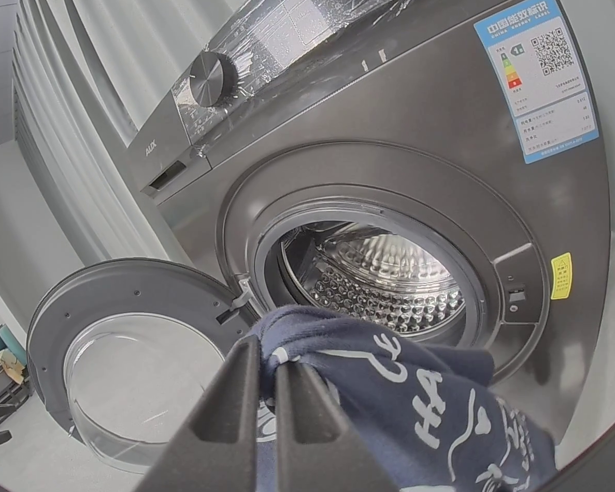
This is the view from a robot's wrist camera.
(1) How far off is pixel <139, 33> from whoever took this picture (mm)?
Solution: 763mm
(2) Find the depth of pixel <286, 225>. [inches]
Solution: 13.1in
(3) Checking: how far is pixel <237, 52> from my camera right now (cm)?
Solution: 21.5cm
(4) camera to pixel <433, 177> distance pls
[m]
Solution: 0.228m
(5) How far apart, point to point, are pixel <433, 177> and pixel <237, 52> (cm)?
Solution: 22.2cm
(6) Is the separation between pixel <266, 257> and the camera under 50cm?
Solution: Yes
